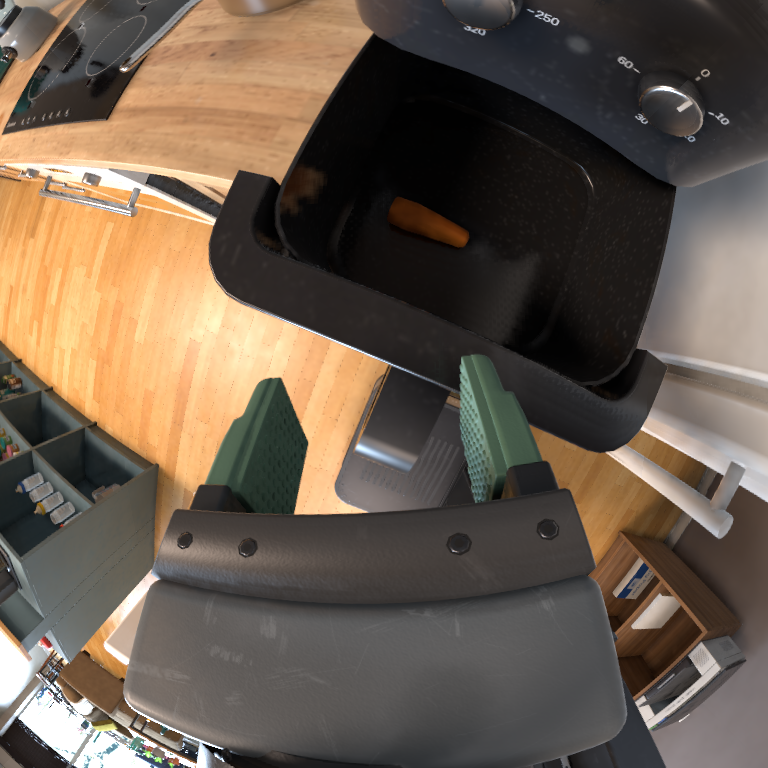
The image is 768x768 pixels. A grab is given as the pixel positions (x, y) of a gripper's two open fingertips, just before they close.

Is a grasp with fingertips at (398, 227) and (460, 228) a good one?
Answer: No

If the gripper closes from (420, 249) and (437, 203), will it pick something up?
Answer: Yes

